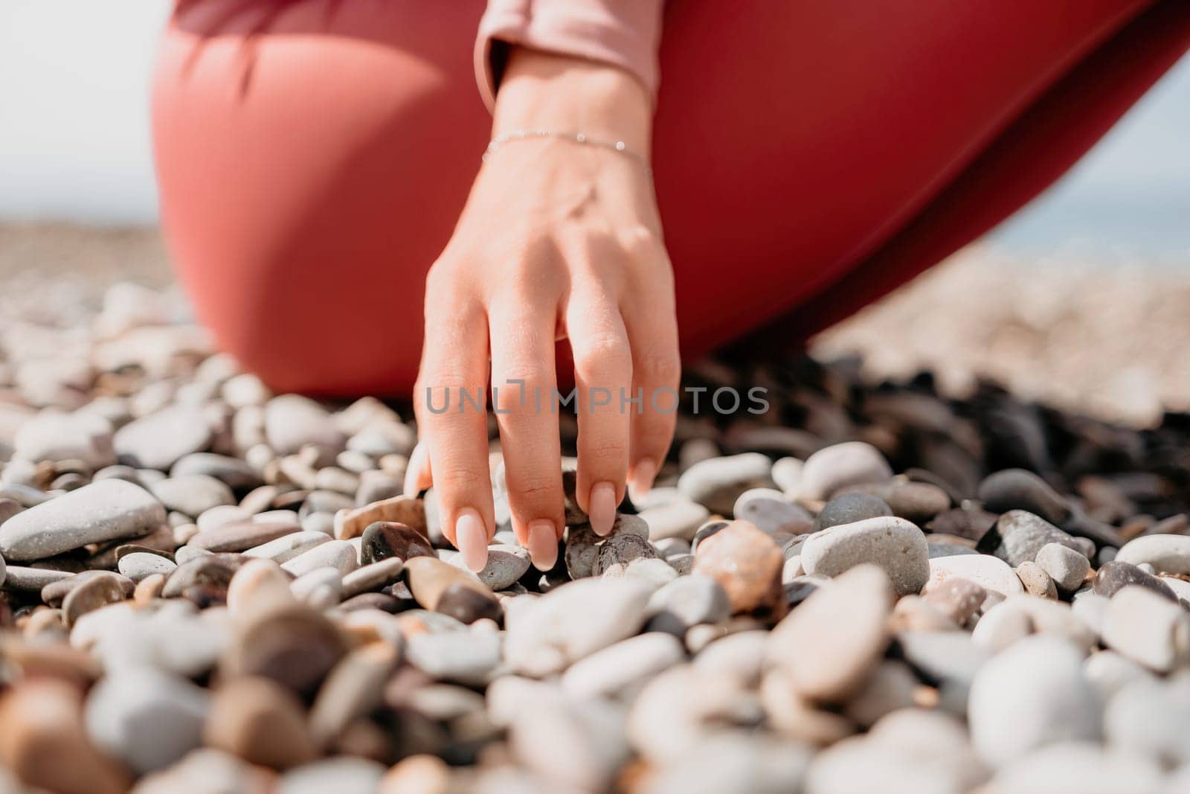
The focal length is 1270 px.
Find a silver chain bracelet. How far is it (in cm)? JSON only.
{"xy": [565, 137], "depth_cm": 48.3}
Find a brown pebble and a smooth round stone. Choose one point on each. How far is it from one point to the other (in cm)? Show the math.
Brown pebble: at (259, 724), depth ~ 29.7 cm
Smooth round stone: at (574, 624), depth ~ 35.7 cm
Offset in the image plane ~ 7.4 cm
Depth offset = 35.7 - 29.7 = 6.0 cm
Total distance = sqrt(offset in the image plane**2 + depth offset**2) = sqrt(7.4**2 + 6.0**2) = 9.5 cm
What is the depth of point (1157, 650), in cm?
34.6
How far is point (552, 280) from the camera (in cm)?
43.7
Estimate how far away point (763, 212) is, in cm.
62.3
